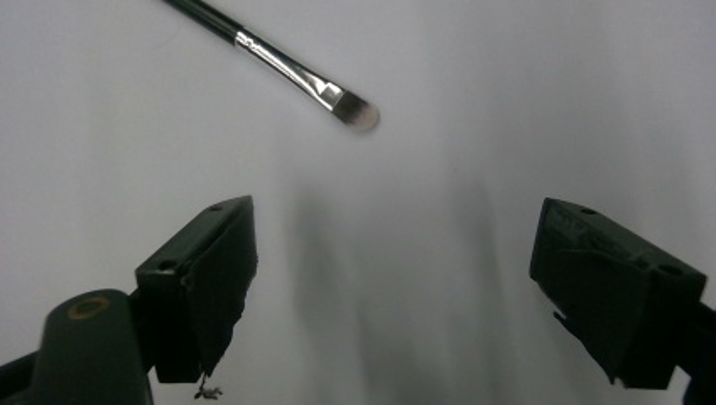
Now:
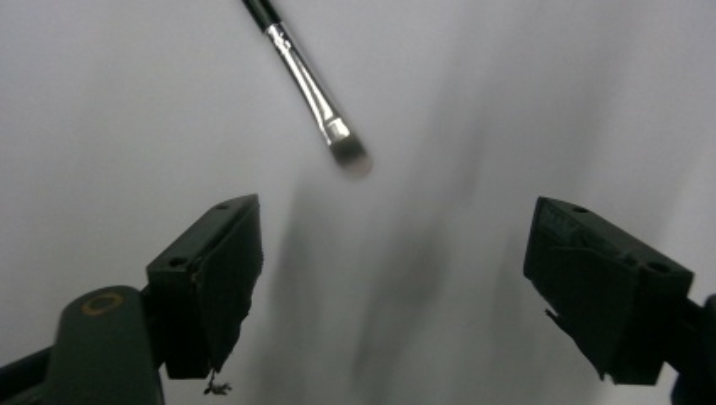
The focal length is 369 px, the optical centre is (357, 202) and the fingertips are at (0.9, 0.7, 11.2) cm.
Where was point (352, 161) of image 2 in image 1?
[357, 114]
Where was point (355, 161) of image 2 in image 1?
[360, 113]
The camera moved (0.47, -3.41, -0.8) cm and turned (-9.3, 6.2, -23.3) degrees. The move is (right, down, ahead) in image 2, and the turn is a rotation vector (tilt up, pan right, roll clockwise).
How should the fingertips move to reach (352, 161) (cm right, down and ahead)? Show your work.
In image 1: (357, 114)
Lens distortion: small
Without the rotation = (357, 114) rotated by (9.3, -6.2, 23.3) degrees = (366, 49)
Disparity in y = 49 - 161 = -112 px
Pixels from centre = 49 - 202 = -153 px
Depth = (focal length * move down - pixels from centre * move ahead) / disparity = (369 * (-3.41) - (-153) * (-0.8)) / (-112) = (-1258.29 - 122.4) / (-112) = -1380.69 / (-112) = 12.3 cm
Right of the camera = (x - centre x) * depth / focal length = (352 - 357) * 12.3 / 369 = -0.2 cm
Down from the camera = (y - centre y) * depth / focal length = (161 - 202) * 12.3 / 369 = -1.4 cm
From the fingertips = (right, down, depth) - fingertips = (-0.2, -1.4, 12.3) - (0.9, 0.7, 11.2) = (-1.1, -2.1, 1.1) cm
Between the fingers? no
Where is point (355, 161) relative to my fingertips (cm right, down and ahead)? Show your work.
In image 1: (360, 113)
Lens distortion: small
Without the rotation = (360, 113) rotated by (9.3, -6.2, 23.3) degrees = (369, 49)
Disparity in y = 49 - 161 = -112 px
Pixels from centre = 49 - 202 = -153 px
Depth = (focal length * move down - pixels from centre * move ahead) / disparity = (369 * (-3.41) - (-153) * (-0.8)) / (-112) = (-1258.29 - 122.4) / (-112) = -1380.69 / (-112) = 12.3 cm
Right of the camera = (x - centre x) * depth / focal length = (355 - 357) * 12.3 / 369 = -0.1 cm
Down from the camera = (y - centre y) * depth / focal length = (161 - 202) * 12.3 / 369 = -1.4 cm
From the fingertips = (right, down, depth) - fingertips = (-0.1, -1.4, 12.3) - (0.9, 0.7, 11.2) = (-1.0, -2.1, 1.1) cm
Between the fingers? no
